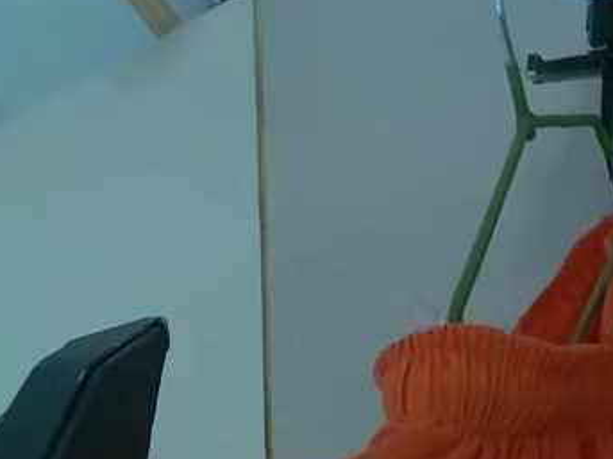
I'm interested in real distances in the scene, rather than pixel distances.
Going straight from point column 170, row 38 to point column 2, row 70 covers 25.2 centimeters.
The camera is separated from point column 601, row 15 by 31.8 centimeters.
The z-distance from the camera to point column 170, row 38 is 83.2 centimeters.
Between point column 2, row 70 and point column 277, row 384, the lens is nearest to point column 277, row 384.
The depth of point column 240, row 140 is 64.3 centimeters.
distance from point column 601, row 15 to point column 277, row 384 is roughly 27.8 centimeters
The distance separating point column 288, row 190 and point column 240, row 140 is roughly 10.2 centimeters.
